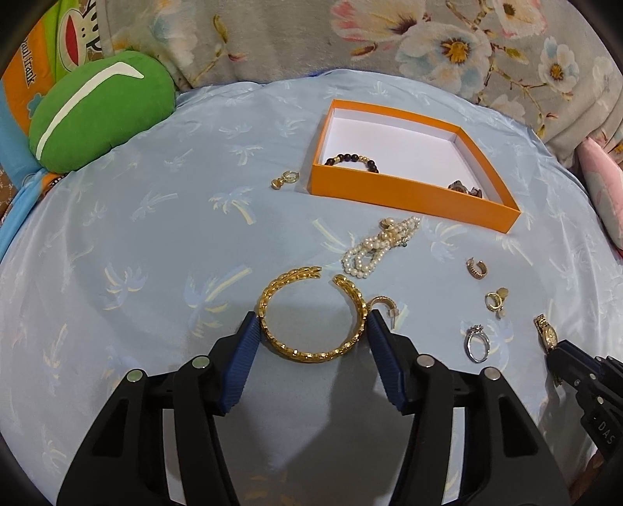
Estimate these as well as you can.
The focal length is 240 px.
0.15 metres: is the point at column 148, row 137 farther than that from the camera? yep
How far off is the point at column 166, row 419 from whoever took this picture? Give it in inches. 3.4 inches
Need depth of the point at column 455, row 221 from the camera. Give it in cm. 18.9 centimetres
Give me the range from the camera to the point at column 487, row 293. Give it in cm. 14.2 centimetres
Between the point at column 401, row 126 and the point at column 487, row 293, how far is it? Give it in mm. 281 millimetres
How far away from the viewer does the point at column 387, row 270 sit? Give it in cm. 15.4 centimetres
